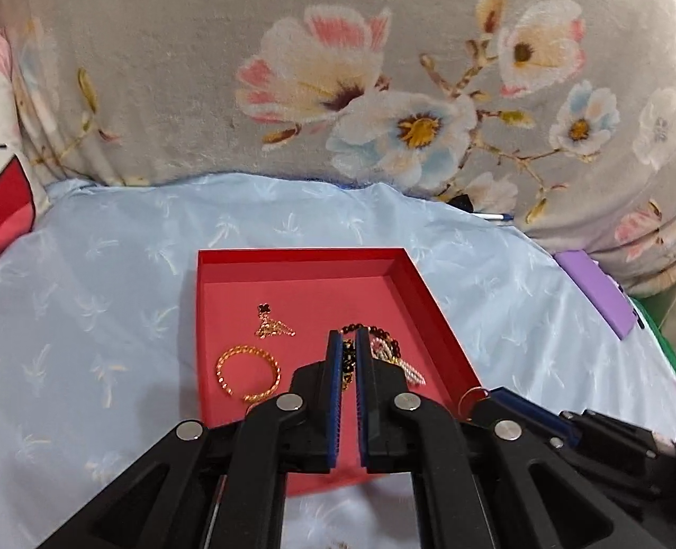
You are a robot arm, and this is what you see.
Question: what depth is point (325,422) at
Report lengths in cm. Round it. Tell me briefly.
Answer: The camera is separated from point (325,422) by 7 cm.

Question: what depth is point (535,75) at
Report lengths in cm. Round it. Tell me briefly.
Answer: The camera is separated from point (535,75) by 34 cm.

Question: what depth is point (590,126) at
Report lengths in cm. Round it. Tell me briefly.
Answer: The camera is separated from point (590,126) by 40 cm.

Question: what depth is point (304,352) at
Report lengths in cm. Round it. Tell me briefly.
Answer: The camera is separated from point (304,352) by 31 cm.

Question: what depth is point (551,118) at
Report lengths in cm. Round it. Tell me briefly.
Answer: The camera is separated from point (551,118) by 40 cm.

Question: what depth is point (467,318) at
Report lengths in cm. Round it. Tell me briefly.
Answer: The camera is separated from point (467,318) by 39 cm.

